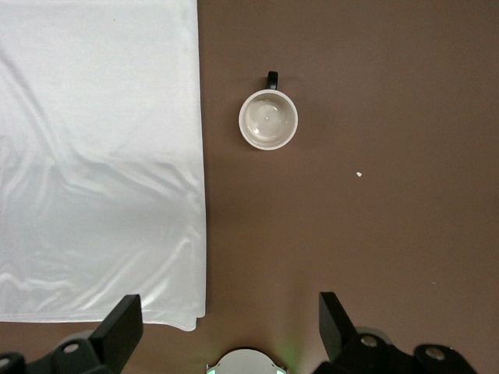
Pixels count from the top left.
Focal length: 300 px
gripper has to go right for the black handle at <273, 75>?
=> yes
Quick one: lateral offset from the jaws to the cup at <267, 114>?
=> 4.5 centimetres to the right
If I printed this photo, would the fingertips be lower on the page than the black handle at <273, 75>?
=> yes
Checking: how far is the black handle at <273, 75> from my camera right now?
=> 51.8 centimetres
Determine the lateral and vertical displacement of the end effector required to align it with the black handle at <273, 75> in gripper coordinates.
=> 5.2 centimetres to the right, 21.0 centimetres up
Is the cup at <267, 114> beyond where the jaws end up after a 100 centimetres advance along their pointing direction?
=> no
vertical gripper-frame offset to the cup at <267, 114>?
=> 14.9 centimetres up
